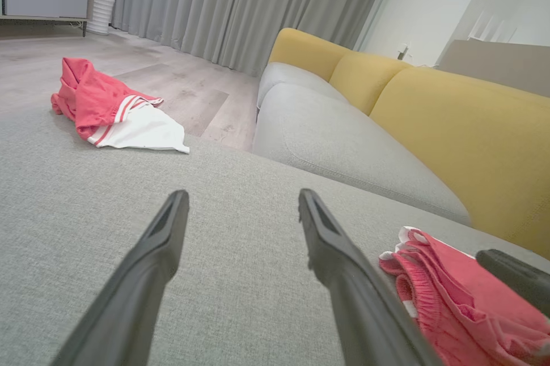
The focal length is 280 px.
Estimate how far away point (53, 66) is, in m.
1.636
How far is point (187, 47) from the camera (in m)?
3.548
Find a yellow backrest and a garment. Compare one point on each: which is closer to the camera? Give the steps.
Yellow backrest: pixel (510, 144), depth ≈ 72.3 cm
Garment: pixel (119, 122), depth ≈ 37.0 cm
Depths: 37.0 < 72.3
Closer: garment
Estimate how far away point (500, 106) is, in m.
0.806
